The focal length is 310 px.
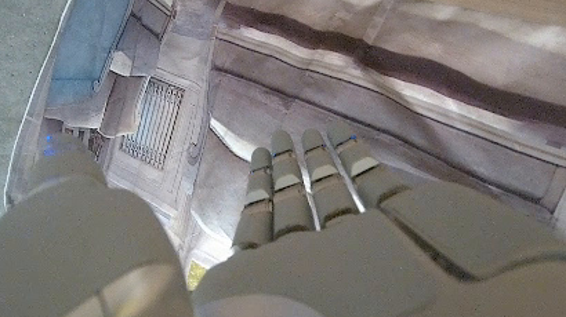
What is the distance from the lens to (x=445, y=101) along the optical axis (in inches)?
17.88

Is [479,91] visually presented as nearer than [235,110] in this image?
Yes

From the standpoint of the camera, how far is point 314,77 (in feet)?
1.65

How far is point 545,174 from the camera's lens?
0.43 m

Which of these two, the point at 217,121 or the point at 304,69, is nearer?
the point at 304,69

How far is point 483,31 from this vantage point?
17.09 inches

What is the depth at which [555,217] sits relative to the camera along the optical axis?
0.42m

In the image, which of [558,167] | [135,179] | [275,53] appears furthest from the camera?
[135,179]

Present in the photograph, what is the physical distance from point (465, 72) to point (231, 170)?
0.38 meters

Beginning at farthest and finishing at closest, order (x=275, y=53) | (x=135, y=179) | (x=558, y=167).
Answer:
(x=135, y=179), (x=275, y=53), (x=558, y=167)

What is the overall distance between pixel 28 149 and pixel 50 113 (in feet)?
0.41

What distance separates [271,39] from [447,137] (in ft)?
1.03

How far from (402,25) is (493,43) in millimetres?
119

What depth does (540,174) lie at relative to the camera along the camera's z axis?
43.0 centimetres

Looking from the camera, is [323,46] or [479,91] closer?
[479,91]

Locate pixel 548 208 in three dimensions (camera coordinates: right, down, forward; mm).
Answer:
(344, 61, 425)

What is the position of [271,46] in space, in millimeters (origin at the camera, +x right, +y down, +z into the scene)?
(-22, -178, 536)

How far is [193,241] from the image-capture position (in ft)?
1.92

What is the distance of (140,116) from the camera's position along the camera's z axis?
0.73 m

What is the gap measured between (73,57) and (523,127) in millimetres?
953

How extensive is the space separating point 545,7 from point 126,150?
796mm

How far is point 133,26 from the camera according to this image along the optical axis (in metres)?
0.76

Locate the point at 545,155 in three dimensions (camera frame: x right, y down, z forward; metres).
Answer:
(0.343, -0.004, 0.430)
